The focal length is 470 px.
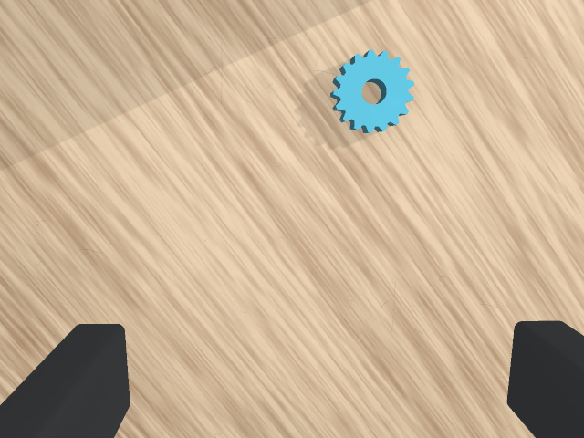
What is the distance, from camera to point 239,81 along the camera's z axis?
0.839 ft

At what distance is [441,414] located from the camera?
29.3 cm

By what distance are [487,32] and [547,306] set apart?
159 mm

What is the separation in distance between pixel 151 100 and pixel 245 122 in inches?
2.08

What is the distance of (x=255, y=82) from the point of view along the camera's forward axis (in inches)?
10.10

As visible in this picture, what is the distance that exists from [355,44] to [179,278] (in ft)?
0.533

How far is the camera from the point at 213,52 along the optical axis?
0.253 m

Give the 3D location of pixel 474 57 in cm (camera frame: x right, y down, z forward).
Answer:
(9.8, -8.7, 26.2)

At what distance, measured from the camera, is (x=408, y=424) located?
0.959 ft

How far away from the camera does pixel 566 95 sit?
26.8 centimetres

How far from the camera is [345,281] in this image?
27.6cm

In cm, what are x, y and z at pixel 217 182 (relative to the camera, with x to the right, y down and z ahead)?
(-4.2, -2.0, 26.3)

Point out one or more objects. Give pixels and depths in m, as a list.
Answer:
- gear [387,84]: 0.249 m

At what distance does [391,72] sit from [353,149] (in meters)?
0.044

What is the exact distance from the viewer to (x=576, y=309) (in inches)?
11.31
